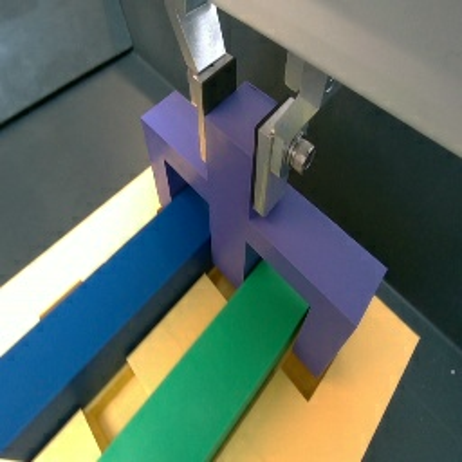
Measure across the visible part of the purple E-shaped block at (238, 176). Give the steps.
True size ≈ 15.3 cm
Endpoints: (168, 97), (362, 316)
Apparent size = √((362 - 168)² + (316 - 97)²) = 293 px
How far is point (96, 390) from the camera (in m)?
0.180
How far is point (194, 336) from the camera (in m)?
0.192
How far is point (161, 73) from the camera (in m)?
0.412
